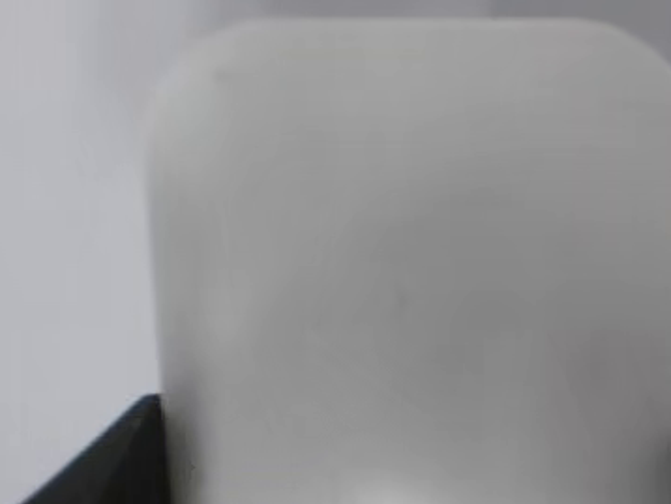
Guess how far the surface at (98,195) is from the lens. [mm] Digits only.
205

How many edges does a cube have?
12 edges

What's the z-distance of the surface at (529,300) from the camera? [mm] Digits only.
108

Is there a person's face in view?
No, no face is visible.

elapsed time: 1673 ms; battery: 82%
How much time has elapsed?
1673 ms

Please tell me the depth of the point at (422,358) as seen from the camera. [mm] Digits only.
110

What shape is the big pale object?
It looks like a rectangle with rounded top corners.

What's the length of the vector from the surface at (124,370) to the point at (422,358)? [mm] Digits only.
120

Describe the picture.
A blurry close-up of a pale grey object with rounded corners against a light background, with something dark at the lower left.

